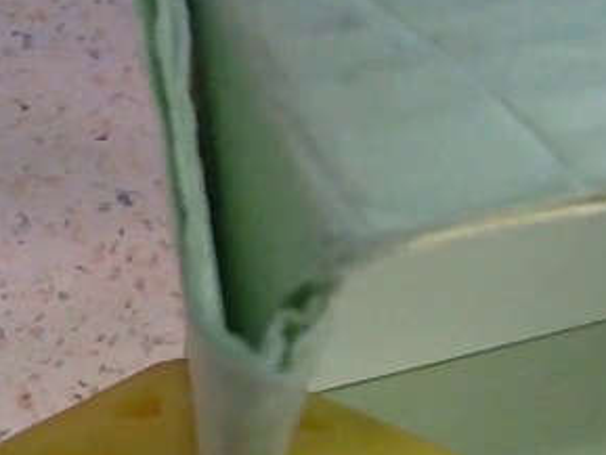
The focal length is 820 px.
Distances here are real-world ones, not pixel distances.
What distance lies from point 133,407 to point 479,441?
0.072m

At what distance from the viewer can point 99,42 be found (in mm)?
194

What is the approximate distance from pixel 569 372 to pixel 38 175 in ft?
0.387

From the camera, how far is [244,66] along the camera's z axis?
5.4cm

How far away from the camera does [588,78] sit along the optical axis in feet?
0.175

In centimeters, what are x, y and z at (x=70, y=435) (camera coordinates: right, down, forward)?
(-2.1, 1.9, 7.6)

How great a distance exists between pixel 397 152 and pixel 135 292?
0.162 m

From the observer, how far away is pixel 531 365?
14.5 cm

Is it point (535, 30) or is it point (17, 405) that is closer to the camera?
point (535, 30)

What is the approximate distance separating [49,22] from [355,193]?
0.158 m

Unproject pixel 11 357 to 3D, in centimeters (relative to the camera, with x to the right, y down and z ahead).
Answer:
(-6.6, 2.9, 18.2)

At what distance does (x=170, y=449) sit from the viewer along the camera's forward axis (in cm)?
7.4

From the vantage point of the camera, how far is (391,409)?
0.137m

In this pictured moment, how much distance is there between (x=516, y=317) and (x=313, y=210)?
0.321 feet

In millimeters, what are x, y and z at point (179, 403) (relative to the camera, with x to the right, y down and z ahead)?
(-12, 17, 83)

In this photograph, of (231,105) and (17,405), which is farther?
(17,405)

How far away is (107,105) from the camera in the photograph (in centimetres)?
19.6

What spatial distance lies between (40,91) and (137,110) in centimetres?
2.6

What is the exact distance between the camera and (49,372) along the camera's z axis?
18.9 centimetres

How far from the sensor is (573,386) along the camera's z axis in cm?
14.4

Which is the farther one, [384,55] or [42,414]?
[42,414]
